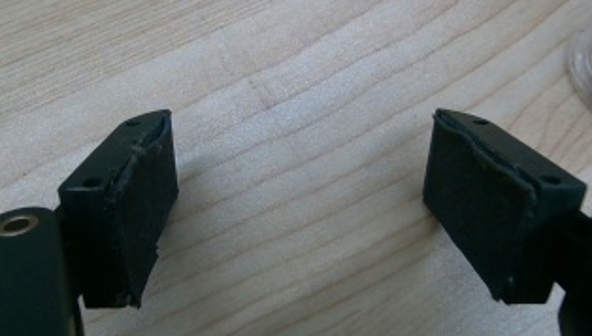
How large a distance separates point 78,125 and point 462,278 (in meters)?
0.107

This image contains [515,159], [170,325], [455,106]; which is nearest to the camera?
[515,159]

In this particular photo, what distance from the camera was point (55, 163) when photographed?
0.104 metres

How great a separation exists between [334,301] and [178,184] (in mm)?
48

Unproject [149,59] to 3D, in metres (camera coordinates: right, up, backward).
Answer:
(-0.043, 0.032, -0.116)

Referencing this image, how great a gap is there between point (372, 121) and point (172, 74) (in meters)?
0.058

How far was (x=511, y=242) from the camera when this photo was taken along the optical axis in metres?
0.072

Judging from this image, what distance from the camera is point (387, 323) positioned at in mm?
97

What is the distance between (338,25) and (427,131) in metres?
0.042

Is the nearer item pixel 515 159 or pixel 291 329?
pixel 515 159

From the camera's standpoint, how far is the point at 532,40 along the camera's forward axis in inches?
4.98

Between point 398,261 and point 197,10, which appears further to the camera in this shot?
point 197,10

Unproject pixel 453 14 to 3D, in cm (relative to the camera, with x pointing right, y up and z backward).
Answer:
(4.9, 4.8, -12.8)

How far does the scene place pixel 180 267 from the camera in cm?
9.8

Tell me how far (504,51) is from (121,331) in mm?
129

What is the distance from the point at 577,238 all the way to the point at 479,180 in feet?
0.058

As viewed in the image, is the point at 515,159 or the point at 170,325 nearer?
the point at 515,159

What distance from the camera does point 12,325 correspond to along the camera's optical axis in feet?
0.155

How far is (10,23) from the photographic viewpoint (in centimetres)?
11.7

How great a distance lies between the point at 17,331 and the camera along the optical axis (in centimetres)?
4.7

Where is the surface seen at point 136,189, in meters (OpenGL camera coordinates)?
(-0.029, -0.004, -0.072)

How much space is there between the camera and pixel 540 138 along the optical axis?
0.116 metres

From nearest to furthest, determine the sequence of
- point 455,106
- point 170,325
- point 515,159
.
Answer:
point 515,159 → point 170,325 → point 455,106
